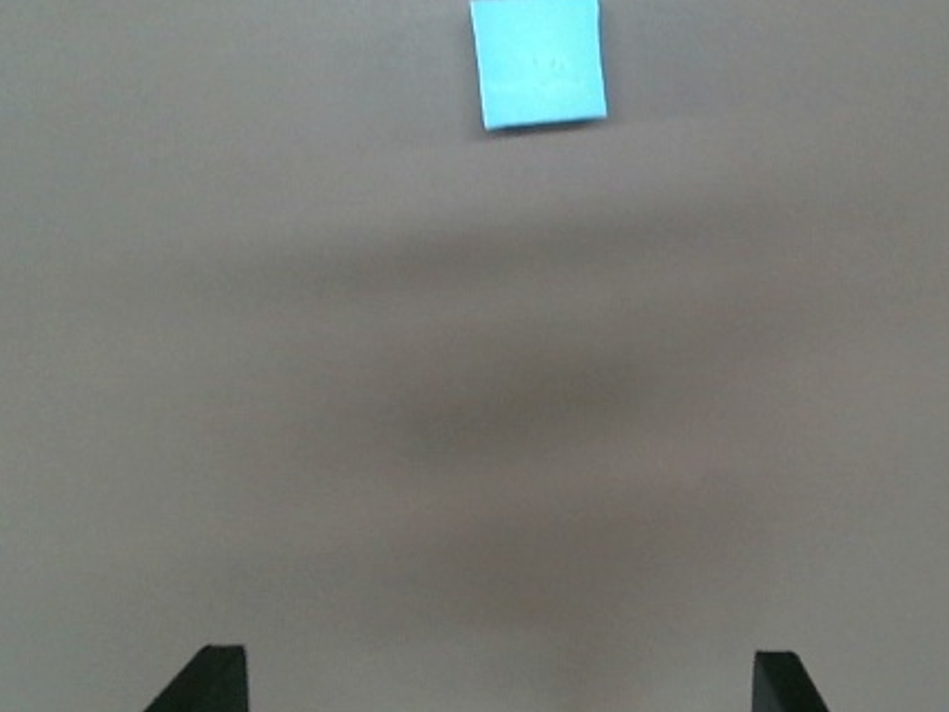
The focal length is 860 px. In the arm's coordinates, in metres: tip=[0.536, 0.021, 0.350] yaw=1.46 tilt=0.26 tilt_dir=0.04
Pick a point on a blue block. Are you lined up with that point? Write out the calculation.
Blue block: pixel (538, 40)
Where the gripper would land: (513, 245)
Offset right in the image ≈ 0.018 m
Offset up in the image ≈ 0.113 m
Image right, in the arm's axes = (cos(yaw), sin(yaw)) = (cos(1.46), sin(1.46)) = (0.111, 0.994)
Image up, in the arm's axes = (-sin(yaw), cos(yaw)) = (-0.994, 0.111)
Move = offset right * image right + offset up * image up = 0.018 * (0.111, 0.994) + 0.113 * (-0.994, 0.111) = (-0.110, 0.030) m
Target = tip + move = (0.536, 0.021) + (-0.110, 0.030) = (0.426, 0.051) m
Length of the move = sqrt((-0.110)^2 + 0.030^2) = 0.114 m
Lined up (within 0.02 m)? 0.114 >= 0.02, so no
